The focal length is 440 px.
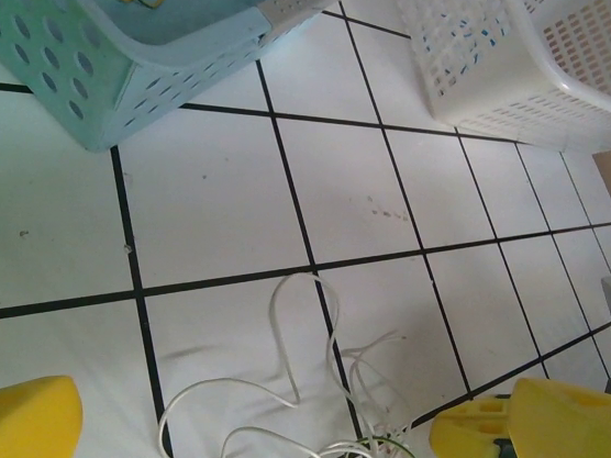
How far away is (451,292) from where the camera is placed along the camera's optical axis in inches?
12.35

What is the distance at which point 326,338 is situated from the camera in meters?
0.24

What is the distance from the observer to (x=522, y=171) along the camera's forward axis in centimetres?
44.4

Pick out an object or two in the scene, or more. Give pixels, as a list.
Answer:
- cables (355,448)

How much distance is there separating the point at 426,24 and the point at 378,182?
0.16 meters

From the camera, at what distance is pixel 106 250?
18.7 centimetres

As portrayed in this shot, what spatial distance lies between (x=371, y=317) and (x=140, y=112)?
17.0 cm

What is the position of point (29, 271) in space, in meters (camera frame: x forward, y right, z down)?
(0.167, -0.110, 0.017)

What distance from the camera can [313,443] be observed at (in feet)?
0.69

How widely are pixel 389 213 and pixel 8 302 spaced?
0.748 ft

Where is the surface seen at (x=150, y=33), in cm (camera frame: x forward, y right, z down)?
(23.7, -8.6, -10.8)

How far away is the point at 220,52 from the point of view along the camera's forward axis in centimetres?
15.4

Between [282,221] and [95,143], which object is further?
[282,221]

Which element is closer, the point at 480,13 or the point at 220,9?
the point at 220,9

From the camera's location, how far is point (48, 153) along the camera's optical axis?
0.19m

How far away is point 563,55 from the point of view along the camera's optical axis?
1.847 ft

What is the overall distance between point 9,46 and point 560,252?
46.3 cm
